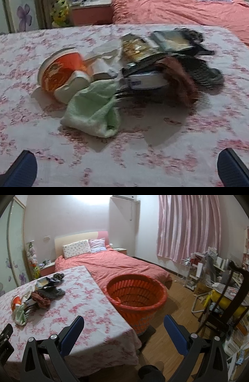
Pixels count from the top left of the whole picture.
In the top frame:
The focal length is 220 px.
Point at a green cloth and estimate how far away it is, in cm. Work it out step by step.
Location: (94, 109)
Edge pixels: (86, 133), (105, 79)
Size in pixels = sqrt((105 - 86)**2 + (133 - 79)**2) = 57 px
Physical size ~ 7.6 cm
Distance from the camera = focal length * physical size / size in pixels = 220 * 7.6 / 57 = 29.3 cm
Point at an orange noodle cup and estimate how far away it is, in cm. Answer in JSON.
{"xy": [60, 73], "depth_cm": 33.2}
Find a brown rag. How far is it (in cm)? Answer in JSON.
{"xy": [179, 79], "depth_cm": 28.4}
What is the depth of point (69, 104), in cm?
29.7
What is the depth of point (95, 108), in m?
0.29
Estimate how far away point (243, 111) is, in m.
0.31
